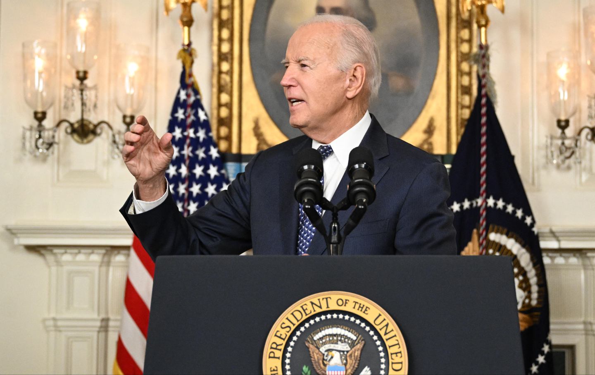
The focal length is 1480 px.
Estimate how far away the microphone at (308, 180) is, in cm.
299.6
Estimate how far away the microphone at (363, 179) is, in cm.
299.6
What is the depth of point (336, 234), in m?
2.986
